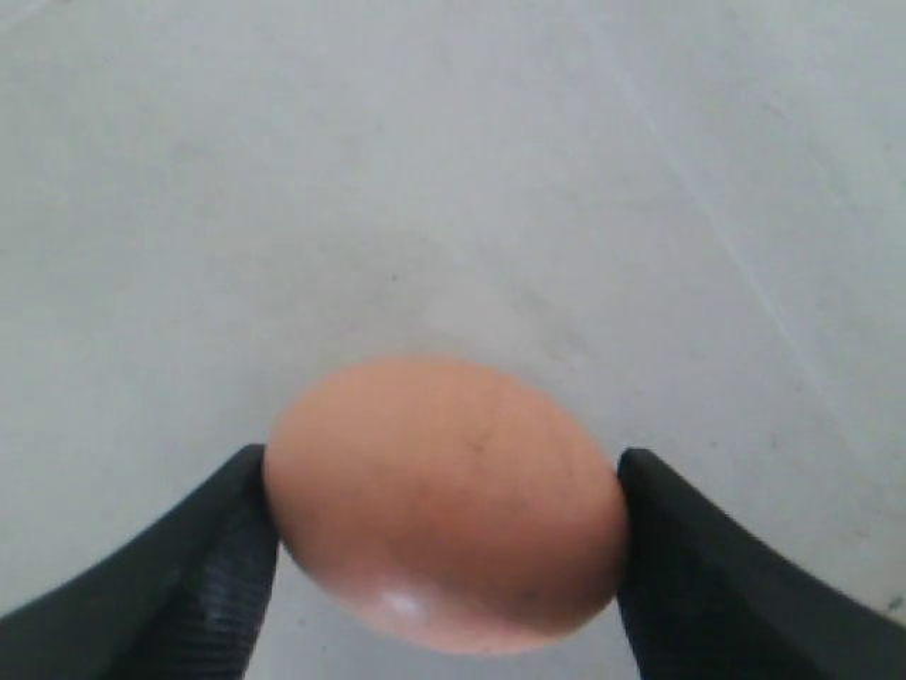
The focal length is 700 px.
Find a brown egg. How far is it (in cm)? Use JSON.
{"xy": [439, 495], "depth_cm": 9.4}
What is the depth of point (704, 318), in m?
0.151
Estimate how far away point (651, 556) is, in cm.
9.9
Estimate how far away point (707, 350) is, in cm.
15.1
